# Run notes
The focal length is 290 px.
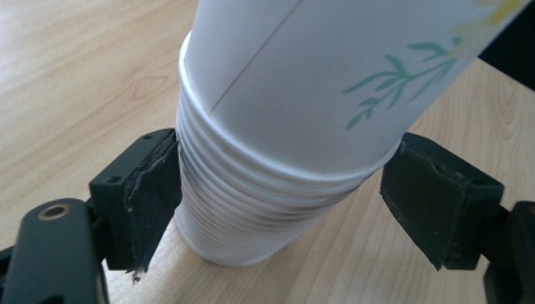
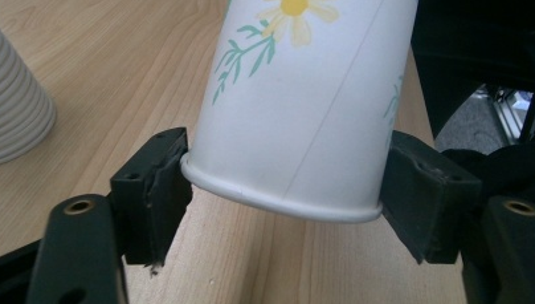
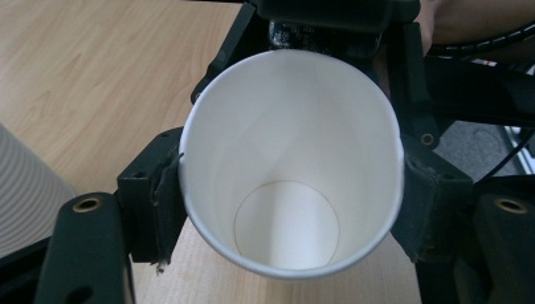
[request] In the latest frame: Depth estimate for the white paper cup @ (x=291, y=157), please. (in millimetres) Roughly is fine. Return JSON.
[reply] {"answer_mm": 146}
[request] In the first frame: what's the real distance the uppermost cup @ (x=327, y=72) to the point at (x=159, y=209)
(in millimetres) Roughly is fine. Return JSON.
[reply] {"answer_mm": 60}
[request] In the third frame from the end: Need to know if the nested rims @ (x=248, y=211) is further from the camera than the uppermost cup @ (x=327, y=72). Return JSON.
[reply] {"answer": true}
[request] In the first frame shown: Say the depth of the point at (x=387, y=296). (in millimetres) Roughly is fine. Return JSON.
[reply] {"answer_mm": 172}
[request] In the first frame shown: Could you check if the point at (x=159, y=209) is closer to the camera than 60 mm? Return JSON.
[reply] {"answer": false}
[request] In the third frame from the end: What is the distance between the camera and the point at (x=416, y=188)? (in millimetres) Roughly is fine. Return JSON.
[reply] {"answer_mm": 86}
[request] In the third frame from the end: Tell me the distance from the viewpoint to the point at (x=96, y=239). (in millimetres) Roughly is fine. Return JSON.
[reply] {"answer_mm": 64}
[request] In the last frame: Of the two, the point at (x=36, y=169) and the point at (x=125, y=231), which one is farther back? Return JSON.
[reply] {"answer": "point at (x=36, y=169)"}
